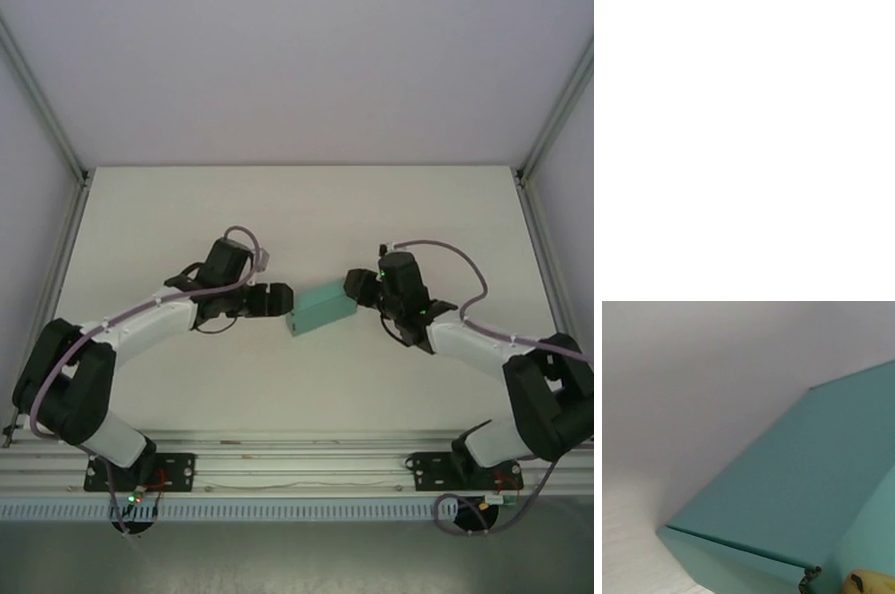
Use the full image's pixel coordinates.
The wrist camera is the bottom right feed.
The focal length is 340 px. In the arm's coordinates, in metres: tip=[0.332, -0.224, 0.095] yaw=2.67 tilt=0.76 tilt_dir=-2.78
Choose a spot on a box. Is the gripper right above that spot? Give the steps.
Box: pixel (824, 491)
Spot straight below the gripper: (625, 546)
Gap right in the picture ≈ 0.041 m
Gap up in the picture ≈ 0.028 m
Picture right, in the arm's axes = (cos(yaw), sin(yaw)) = (cos(2.67), sin(2.67)) = (-0.891, 0.454)
Picture up, in the arm's axes = (-sin(yaw), cos(yaw)) = (-0.454, -0.891)
Move = gap right × picture right + gap up × picture up = 0.041 × (-0.891, 0.454) + 0.028 × (-0.454, -0.891) = (-0.049, -0.006) m
Target = tip + move = (0.332, -0.224) + (-0.049, -0.006) = (0.283, -0.230) m
Length of the move = √((-0.049)² + (-0.006)²) = 0.049 m
Lined up (within 0.02 m)? 0.049 ≥ 0.02, so no
